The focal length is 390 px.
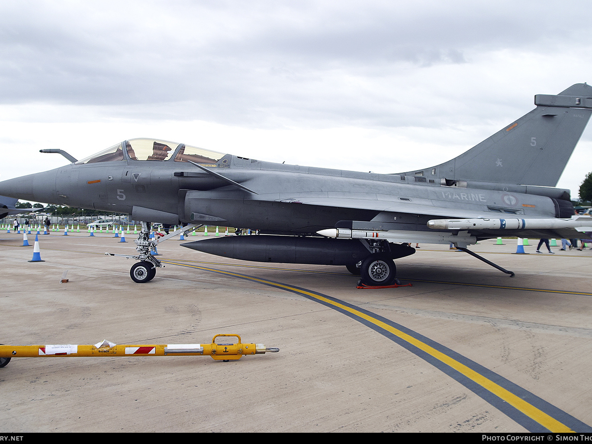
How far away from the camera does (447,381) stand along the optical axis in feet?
11.7

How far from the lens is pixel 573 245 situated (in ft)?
59.8

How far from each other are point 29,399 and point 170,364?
1194 mm

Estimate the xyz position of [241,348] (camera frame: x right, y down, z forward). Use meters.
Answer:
(-0.54, 1.27, 3.89)

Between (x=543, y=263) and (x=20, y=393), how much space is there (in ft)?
48.2

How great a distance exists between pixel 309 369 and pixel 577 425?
2.11 meters

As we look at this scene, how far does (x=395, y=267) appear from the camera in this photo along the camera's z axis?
8482mm

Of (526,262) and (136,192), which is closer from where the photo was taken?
(136,192)

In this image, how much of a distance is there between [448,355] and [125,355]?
3332mm

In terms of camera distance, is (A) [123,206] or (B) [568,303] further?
(A) [123,206]

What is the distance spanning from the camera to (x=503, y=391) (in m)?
3.38

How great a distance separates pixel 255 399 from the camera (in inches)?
124

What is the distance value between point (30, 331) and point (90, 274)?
18.6 feet

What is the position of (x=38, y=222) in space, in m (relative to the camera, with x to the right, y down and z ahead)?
(-47.17, 0.05, 70.56)

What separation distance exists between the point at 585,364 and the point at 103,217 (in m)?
81.4

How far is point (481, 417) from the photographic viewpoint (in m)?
2.91

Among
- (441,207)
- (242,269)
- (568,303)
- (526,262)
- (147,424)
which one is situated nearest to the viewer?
(147,424)

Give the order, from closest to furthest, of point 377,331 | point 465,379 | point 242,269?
point 465,379 → point 377,331 → point 242,269

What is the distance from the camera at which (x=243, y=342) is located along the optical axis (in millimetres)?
4586

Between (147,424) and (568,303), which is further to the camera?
(568,303)

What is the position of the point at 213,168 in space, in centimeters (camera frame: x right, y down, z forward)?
(-193, -125, 909)

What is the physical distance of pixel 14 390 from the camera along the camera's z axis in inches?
129

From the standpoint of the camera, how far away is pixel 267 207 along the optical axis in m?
8.81
